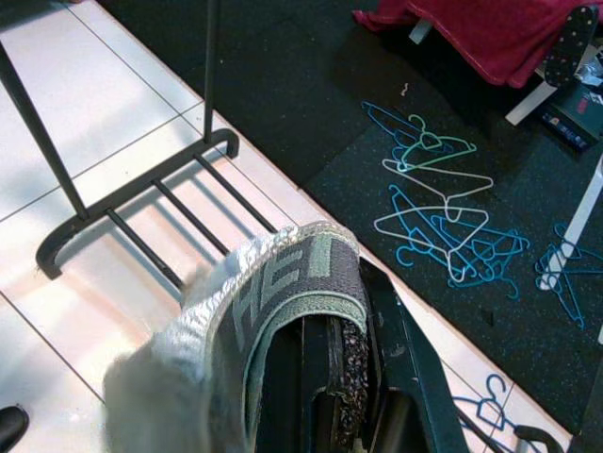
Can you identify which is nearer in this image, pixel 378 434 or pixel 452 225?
pixel 378 434

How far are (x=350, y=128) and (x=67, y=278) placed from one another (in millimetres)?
804

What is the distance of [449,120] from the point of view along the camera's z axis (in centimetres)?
121.7

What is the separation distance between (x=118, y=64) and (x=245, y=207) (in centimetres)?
53.4

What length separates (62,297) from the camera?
771 mm

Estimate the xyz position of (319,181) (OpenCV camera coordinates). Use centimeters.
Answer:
(4.8, -11.0, 100.8)

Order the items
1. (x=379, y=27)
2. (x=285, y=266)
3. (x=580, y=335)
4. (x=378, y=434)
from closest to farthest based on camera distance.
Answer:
(x=378, y=434) → (x=285, y=266) → (x=580, y=335) → (x=379, y=27)

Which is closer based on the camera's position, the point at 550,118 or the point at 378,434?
the point at 378,434

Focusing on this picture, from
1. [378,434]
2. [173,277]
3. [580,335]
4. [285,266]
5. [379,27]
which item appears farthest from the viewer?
[379,27]

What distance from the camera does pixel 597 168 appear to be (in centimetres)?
130.5

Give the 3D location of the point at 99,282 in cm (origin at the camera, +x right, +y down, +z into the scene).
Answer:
(-43.0, 12.6, 80.0)

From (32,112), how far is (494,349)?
104.8cm

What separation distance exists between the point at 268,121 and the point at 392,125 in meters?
0.381

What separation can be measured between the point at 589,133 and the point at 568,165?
11.8 cm

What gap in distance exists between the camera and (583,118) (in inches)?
49.92

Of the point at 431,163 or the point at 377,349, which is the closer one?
the point at 377,349

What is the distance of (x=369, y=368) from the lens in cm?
7.0

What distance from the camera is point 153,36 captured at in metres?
1.041

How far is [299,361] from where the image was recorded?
0.227ft

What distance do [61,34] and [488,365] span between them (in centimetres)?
137.5

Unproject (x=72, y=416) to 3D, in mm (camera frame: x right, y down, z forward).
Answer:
(-432, 362, 707)

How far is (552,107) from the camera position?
49.95 inches

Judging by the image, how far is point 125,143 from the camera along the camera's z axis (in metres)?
0.914
